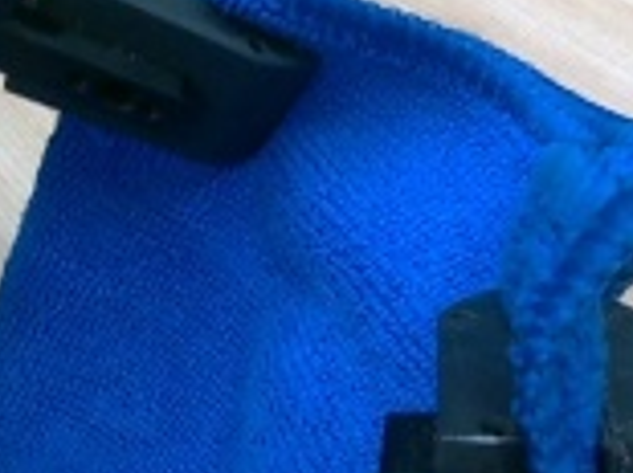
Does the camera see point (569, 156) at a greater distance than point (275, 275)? no
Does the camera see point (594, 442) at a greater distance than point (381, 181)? no
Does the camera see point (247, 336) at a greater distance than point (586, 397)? yes
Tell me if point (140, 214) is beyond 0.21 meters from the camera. no
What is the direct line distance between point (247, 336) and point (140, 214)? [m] 0.029 meters
